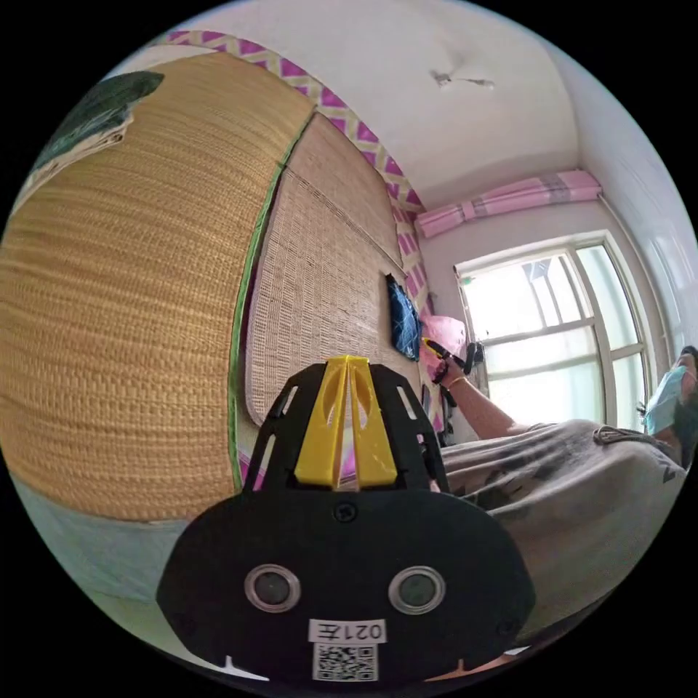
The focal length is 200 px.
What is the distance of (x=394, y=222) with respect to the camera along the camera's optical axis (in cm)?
124.0

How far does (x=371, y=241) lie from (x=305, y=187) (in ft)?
1.295

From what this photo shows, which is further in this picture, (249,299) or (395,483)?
(249,299)

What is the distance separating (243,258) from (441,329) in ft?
3.312

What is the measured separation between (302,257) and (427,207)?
1901mm

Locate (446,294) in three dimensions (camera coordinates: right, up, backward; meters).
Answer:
(0.782, 0.489, -1.527)

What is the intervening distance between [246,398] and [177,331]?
155 mm

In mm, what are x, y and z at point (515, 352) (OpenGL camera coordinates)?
(1277, 14, -1276)

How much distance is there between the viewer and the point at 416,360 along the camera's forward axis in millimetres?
972

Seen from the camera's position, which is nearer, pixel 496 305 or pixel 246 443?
pixel 246 443

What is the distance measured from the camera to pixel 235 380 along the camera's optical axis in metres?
0.309

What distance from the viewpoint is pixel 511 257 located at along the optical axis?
128.3cm

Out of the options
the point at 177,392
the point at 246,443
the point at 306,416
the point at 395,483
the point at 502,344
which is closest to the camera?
the point at 395,483

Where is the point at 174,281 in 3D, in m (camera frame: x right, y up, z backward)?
(-0.271, 0.114, -0.234)

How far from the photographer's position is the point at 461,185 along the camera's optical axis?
4.335 ft

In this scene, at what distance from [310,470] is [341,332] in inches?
19.91

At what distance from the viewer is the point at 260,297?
1.211 feet

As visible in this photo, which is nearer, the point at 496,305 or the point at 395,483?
the point at 395,483

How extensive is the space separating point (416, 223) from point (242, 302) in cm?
206.5

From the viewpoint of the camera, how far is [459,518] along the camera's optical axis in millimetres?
42

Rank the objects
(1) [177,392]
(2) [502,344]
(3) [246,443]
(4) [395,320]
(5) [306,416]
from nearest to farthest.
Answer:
(5) [306,416] < (1) [177,392] < (3) [246,443] < (4) [395,320] < (2) [502,344]

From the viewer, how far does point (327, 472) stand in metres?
0.063

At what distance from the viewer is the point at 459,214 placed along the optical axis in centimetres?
138.7
